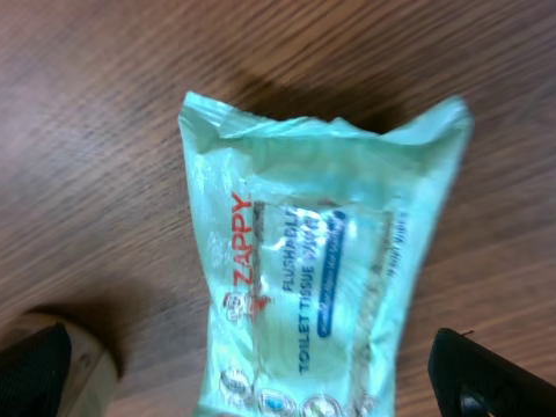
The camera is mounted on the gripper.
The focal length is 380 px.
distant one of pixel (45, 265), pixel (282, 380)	Pixel (45, 265)
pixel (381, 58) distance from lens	123 millimetres
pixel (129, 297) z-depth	170 millimetres
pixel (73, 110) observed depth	139 millimetres
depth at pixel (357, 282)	117 millimetres
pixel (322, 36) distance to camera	122 millimetres
